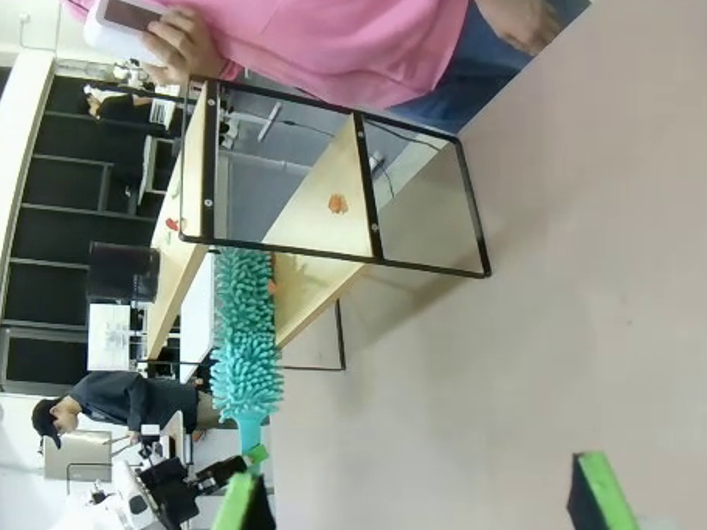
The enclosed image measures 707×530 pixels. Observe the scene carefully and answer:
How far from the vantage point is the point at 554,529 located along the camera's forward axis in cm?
49.8

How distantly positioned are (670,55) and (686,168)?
0.113 m

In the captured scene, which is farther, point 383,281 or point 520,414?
point 383,281

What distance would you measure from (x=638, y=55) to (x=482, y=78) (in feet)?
1.091

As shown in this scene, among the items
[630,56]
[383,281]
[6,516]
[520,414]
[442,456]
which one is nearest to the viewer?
[630,56]

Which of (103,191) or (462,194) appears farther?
(103,191)

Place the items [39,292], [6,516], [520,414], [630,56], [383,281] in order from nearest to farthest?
[630,56] → [520,414] → [383,281] → [6,516] → [39,292]

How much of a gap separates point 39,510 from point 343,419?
12.445 ft

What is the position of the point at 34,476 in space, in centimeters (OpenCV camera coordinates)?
(-241.2, 154.7, 358.3)

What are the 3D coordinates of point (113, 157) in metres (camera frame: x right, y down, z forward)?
(-2.067, -0.970, 4.575)

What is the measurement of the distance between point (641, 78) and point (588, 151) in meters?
0.094

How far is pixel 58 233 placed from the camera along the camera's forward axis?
13.769 feet

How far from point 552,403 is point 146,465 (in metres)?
0.490

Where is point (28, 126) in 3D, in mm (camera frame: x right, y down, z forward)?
(-2767, -1253, 4227)

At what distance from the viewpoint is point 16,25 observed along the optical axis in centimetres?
400.1

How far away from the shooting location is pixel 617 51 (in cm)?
50.3

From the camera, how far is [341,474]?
93.9cm

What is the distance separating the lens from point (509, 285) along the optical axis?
621mm

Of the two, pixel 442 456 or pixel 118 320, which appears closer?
pixel 442 456

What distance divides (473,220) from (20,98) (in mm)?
4912

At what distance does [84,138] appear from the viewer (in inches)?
177.09

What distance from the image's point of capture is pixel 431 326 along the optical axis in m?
0.757

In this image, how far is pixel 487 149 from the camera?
0.686 meters
